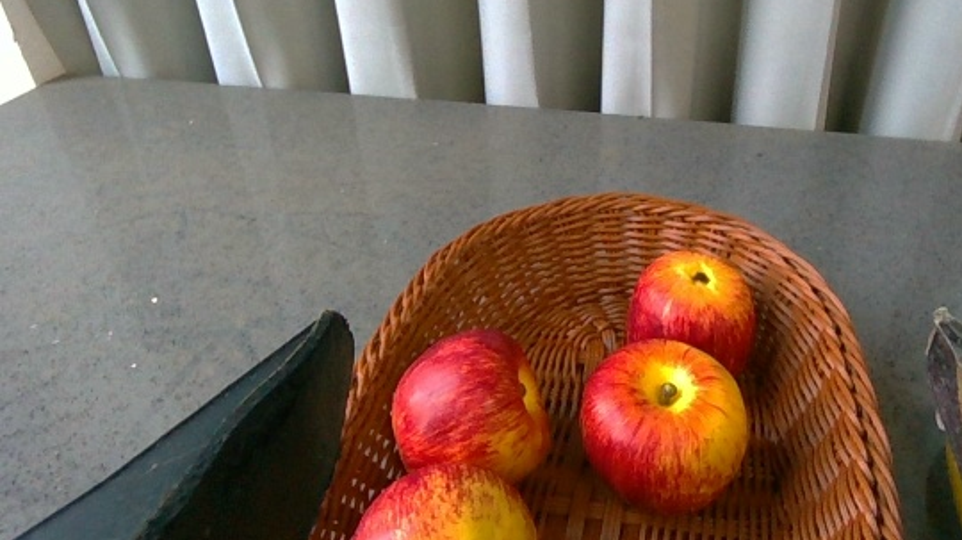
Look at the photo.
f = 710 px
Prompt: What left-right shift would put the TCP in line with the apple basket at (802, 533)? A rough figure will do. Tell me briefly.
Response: Just about 92 millimetres to the right.

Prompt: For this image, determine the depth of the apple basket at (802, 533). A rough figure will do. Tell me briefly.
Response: Estimated at 304 millimetres.

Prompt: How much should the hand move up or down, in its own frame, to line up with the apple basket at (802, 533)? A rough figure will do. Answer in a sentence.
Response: I'd say 212 millimetres down.

